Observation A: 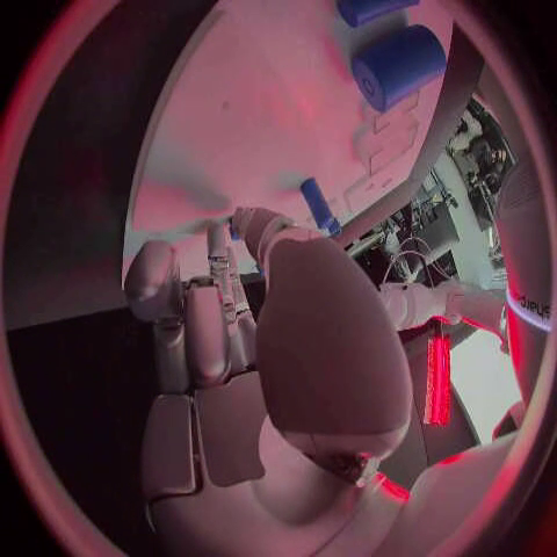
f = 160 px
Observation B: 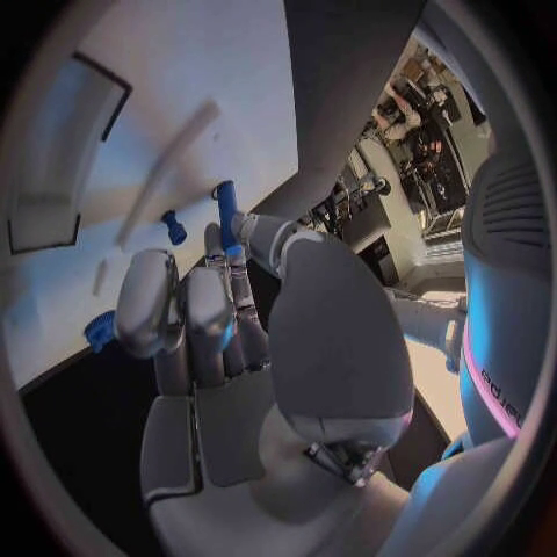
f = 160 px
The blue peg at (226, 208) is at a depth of 12 cm.
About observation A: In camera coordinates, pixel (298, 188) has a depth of 14 cm.
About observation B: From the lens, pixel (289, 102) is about 9 cm away.
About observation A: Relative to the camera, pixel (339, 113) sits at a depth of 9 cm.
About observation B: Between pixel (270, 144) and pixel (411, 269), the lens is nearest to pixel (270, 144).
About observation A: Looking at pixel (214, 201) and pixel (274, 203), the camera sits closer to pixel (214, 201).
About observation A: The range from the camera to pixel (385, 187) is 24 cm.
